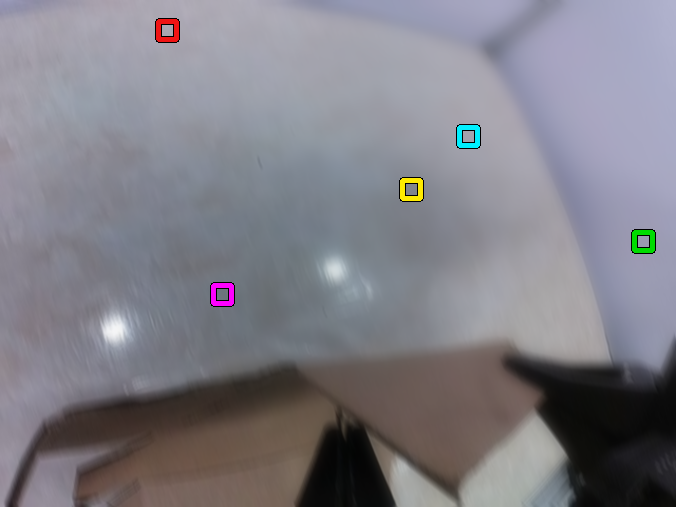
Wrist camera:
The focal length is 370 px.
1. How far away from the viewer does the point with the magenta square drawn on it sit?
about 0.275 m
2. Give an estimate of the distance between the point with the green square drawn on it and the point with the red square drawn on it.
about 0.789 m
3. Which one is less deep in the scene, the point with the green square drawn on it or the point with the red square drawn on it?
the point with the red square drawn on it
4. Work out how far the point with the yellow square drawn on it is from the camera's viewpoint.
about 0.403 m
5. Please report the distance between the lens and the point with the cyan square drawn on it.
about 0.494 m
